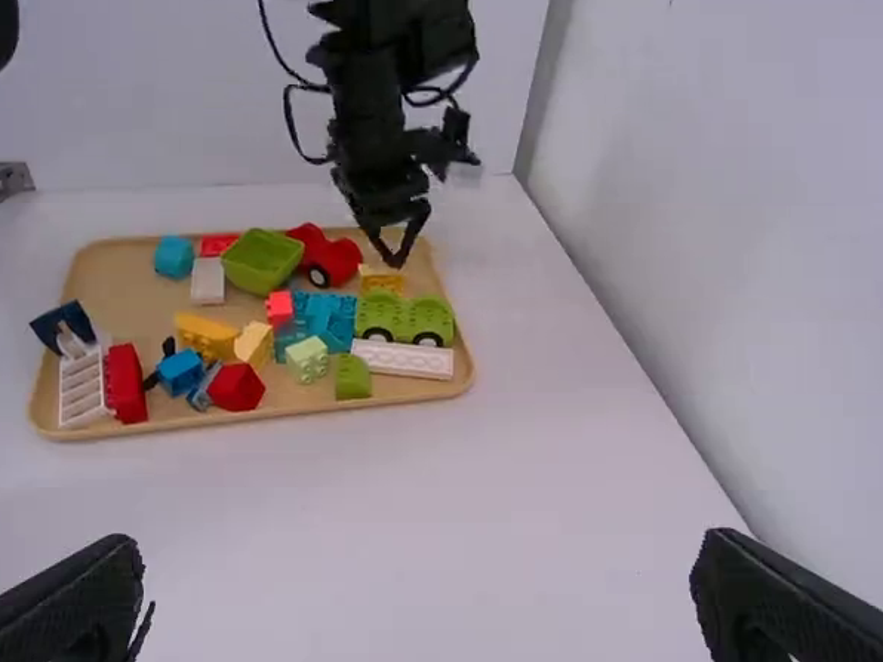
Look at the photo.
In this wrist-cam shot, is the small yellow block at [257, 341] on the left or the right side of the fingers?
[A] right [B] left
[B] left
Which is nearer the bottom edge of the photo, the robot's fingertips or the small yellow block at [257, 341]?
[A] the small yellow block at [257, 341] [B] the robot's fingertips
[B] the robot's fingertips
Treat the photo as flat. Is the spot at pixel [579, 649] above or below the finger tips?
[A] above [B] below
[B] below
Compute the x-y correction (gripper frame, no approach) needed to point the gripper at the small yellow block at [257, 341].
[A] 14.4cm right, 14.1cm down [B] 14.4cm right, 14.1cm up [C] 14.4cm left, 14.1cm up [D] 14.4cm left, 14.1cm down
[D] 14.4cm left, 14.1cm down
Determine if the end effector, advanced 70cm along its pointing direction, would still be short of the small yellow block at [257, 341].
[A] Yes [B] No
[B] No
